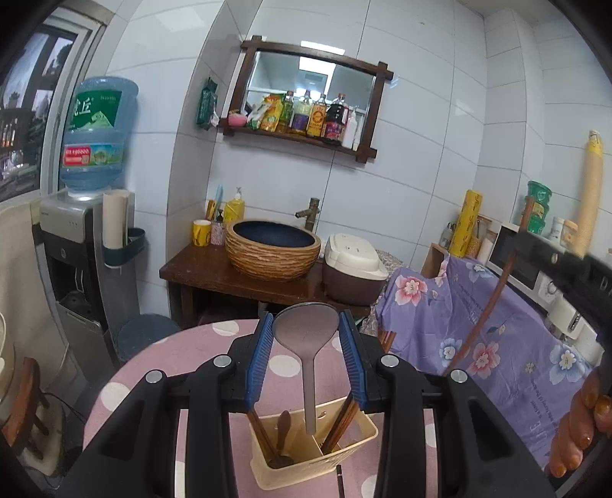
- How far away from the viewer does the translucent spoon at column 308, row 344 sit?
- 0.122 m
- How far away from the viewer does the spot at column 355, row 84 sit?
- 0.933 m
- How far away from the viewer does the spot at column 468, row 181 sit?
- 1.120 m
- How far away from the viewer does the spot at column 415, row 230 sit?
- 1.219 m
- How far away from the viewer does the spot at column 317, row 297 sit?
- 0.818 m
